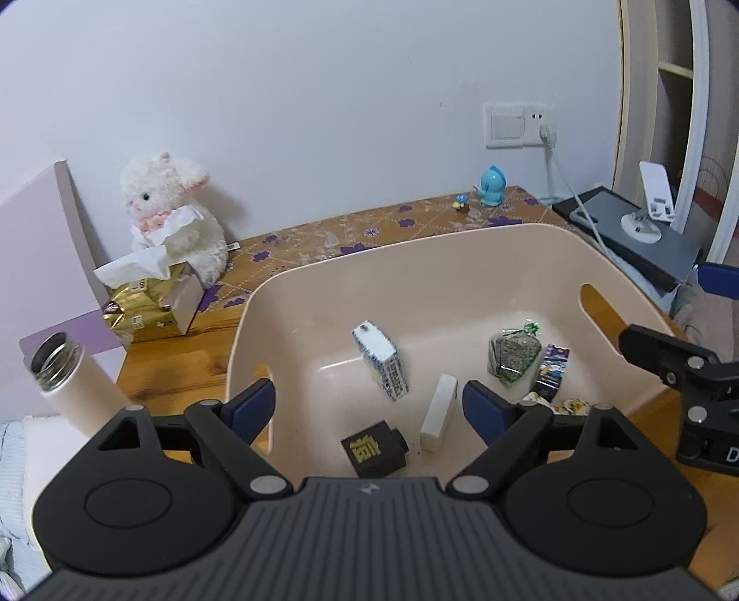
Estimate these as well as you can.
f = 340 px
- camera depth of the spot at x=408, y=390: 12.2 inches
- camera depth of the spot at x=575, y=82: 20.2 inches
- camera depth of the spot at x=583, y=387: 10.7 inches
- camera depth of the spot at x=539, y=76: 19.7 inches
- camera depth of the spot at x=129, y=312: 15.7 inches
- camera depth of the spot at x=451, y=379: 10.9 inches
